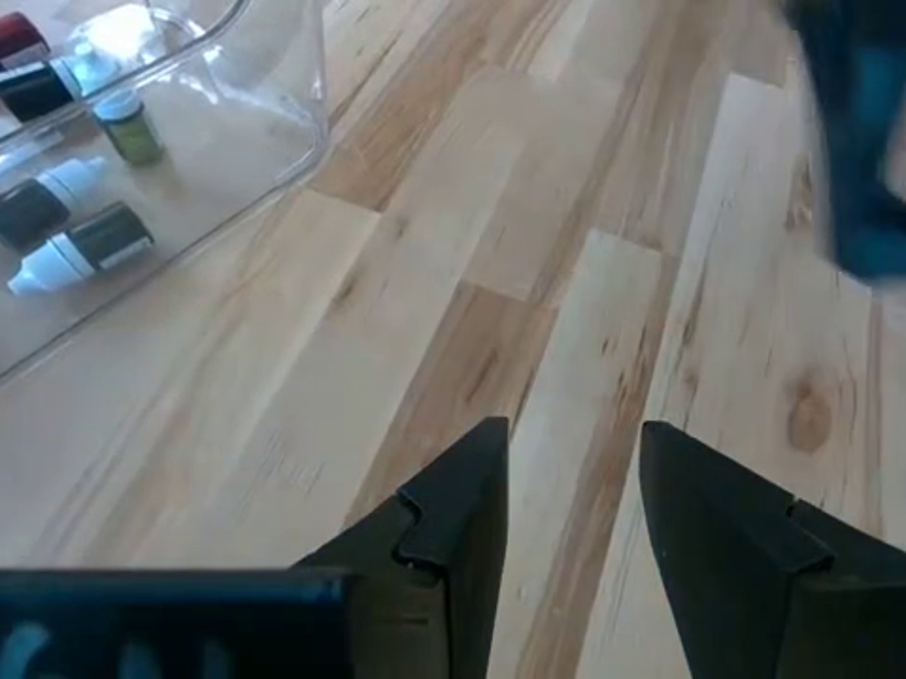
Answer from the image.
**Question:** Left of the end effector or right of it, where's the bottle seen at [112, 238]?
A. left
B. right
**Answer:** A

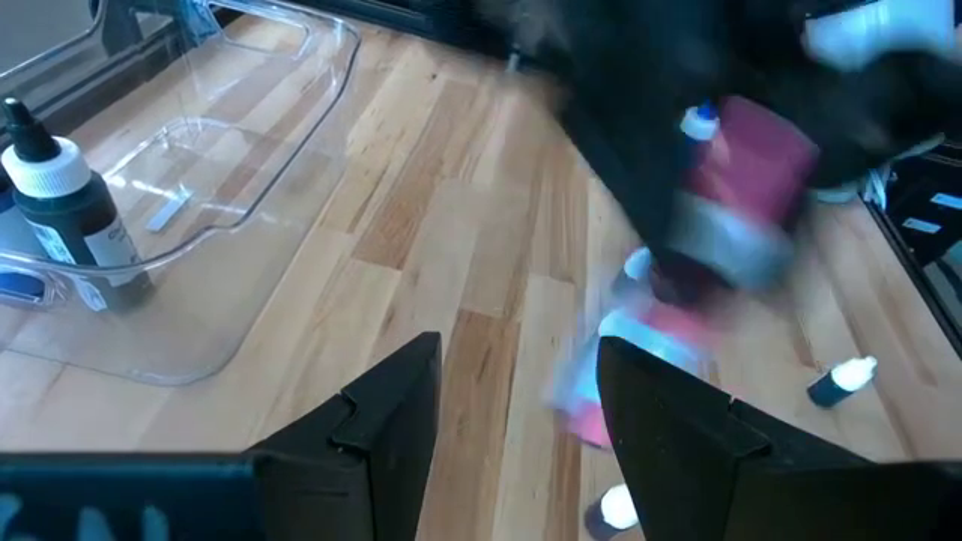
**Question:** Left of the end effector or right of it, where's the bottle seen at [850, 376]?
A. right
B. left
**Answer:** A

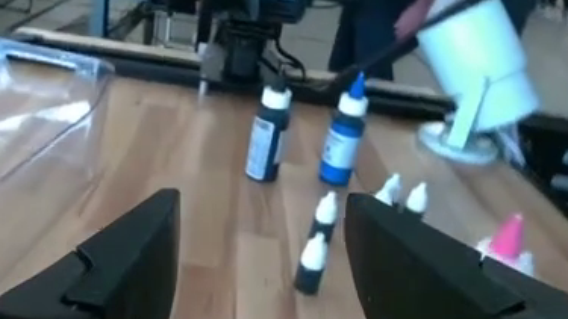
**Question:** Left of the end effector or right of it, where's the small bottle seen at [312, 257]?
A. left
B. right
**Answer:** B

